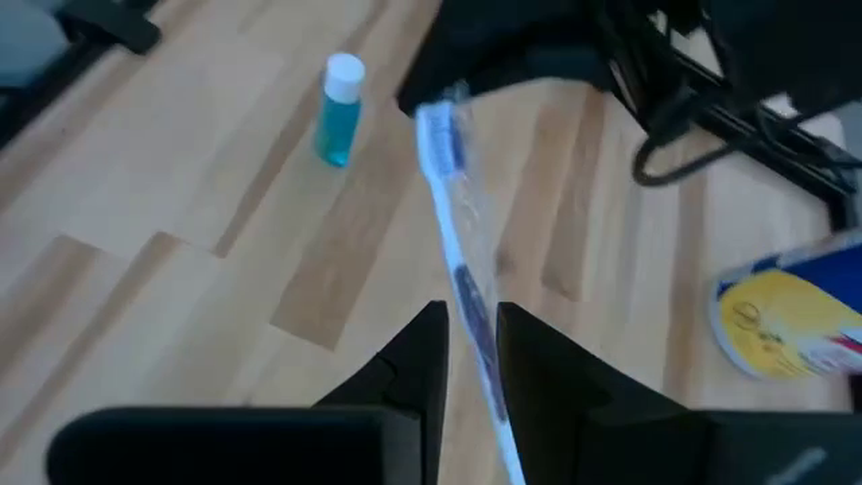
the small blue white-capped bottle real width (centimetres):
2.5
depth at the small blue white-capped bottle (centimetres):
26.2
